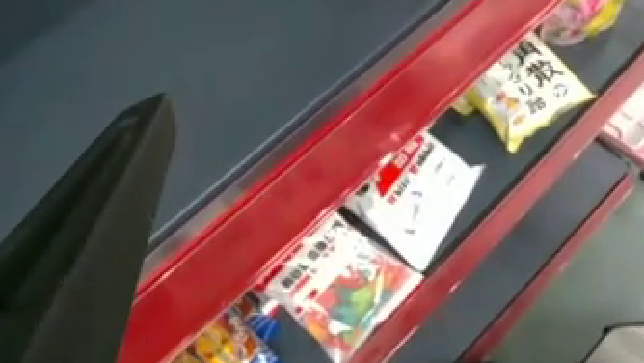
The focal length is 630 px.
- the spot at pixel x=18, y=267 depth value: 8.6 centimeters
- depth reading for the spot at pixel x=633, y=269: 114.9 centimeters
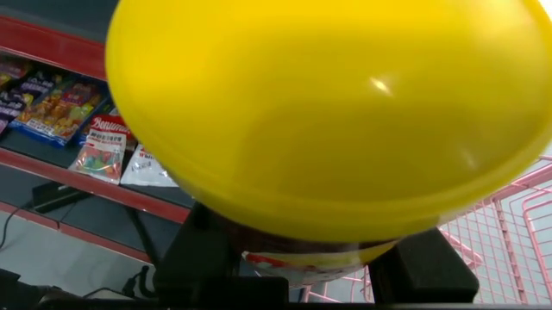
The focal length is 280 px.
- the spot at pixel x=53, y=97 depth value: 75.0 centimeters
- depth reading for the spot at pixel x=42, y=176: 70.2 centimeters
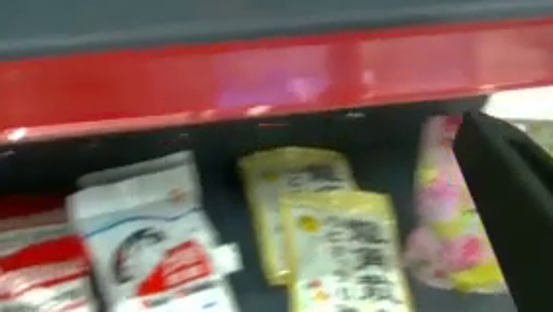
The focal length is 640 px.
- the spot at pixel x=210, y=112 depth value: 33.6 centimeters
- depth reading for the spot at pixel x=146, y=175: 71.2 centimeters
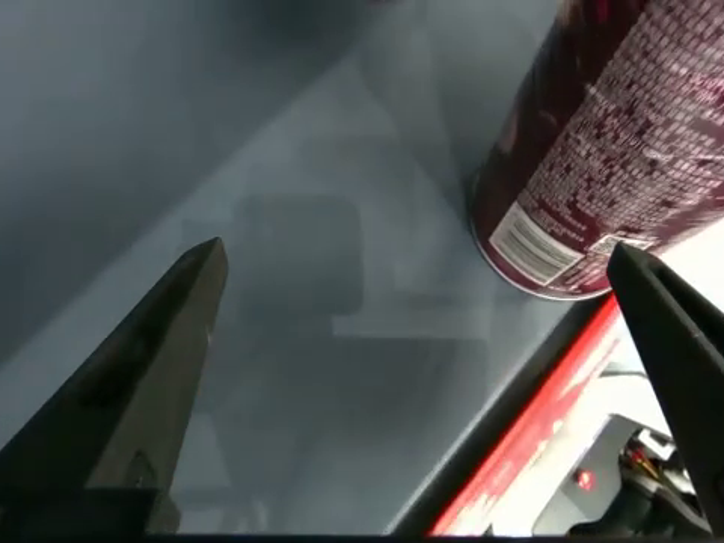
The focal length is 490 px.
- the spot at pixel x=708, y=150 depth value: 8.8 centimeters
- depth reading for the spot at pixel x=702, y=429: 8.6 centimeters
